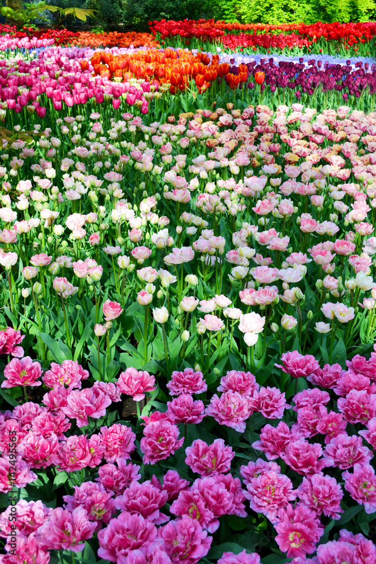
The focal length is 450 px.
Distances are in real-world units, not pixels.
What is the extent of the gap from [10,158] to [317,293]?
3534mm

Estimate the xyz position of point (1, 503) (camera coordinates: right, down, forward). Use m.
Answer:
(-0.61, 0.72, 1.47)

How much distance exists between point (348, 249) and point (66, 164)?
243 cm

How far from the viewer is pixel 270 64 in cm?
727

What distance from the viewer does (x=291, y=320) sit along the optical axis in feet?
6.07

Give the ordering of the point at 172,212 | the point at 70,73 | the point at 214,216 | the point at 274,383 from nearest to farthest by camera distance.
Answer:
the point at 274,383
the point at 214,216
the point at 172,212
the point at 70,73

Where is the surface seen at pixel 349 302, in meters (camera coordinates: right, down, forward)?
(0.89, 0.11, 2.50)

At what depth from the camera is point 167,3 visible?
1955 centimetres

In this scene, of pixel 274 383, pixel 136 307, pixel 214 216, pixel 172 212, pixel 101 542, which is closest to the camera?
pixel 101 542

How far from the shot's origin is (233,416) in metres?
1.54

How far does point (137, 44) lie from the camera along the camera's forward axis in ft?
43.8

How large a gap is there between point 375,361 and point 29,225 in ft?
6.43

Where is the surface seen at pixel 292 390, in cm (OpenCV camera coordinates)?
(45, 46, 193)

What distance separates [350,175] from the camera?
4270 millimetres

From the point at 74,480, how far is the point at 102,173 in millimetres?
3329

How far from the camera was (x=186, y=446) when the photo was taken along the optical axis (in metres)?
1.70

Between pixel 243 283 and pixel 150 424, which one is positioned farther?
pixel 243 283

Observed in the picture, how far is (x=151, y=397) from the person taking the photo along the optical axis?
1934mm

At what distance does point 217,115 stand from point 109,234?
266 centimetres

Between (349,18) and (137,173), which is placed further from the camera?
(349,18)

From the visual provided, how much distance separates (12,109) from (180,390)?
494 cm

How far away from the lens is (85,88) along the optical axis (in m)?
5.51
